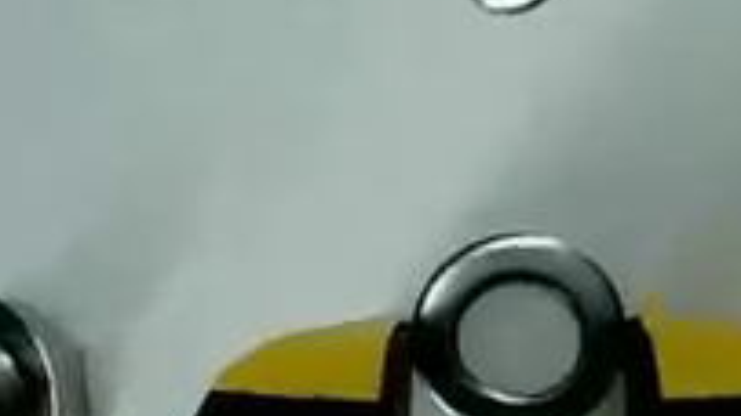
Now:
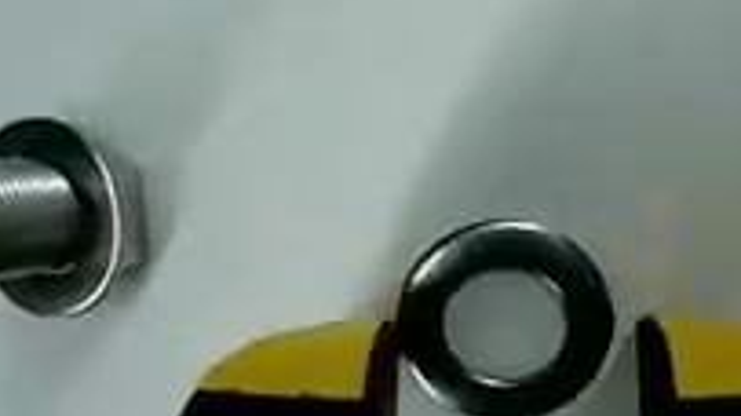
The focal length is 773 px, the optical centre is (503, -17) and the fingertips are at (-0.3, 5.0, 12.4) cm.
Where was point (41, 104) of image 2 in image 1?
out of view
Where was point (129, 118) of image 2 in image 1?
[72, 297]
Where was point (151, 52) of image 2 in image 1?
[95, 233]
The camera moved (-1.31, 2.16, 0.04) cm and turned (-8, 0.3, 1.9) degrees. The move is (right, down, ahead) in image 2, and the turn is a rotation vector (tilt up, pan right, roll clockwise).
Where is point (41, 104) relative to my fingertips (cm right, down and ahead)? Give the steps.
Match in image 1: out of view, so can't triangulate
Depth ≈ 13.2 cm
Right of the camera ≈ -9.2 cm
Down from the camera ≈ 2.4 cm
From the fingertips = (right, down, depth) - fingertips = (-9.2, 2.4, 13.2) - (-0.3, 5.0, 12.4) = (-8.9, -2.6, 0.8) cm
Is that point where the fingertips would close? no
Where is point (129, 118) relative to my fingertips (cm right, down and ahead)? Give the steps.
Match in image 1: (72, 297)
Lens distortion: too large to triangulate
Depth ≈ 13.1 cm
Right of the camera ≈ -7.0 cm
Down from the camera ≈ 2.5 cm
From the fingertips = (right, down, depth) - fingertips = (-7.0, 2.5, 13.1) - (-0.3, 5.0, 12.4) = (-6.7, -2.5, 0.7) cm
Is that point where the fingertips would close? no
